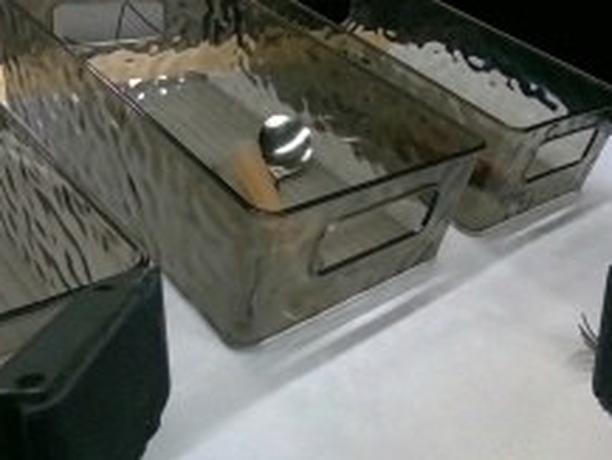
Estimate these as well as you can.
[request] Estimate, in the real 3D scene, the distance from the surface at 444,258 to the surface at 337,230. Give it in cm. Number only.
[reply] 6.6
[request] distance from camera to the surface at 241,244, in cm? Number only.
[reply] 24.0
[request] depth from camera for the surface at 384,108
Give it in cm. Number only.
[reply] 36.1
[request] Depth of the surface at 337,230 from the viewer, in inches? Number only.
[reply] 14.1
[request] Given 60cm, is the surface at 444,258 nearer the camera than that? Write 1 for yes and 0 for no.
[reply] 1
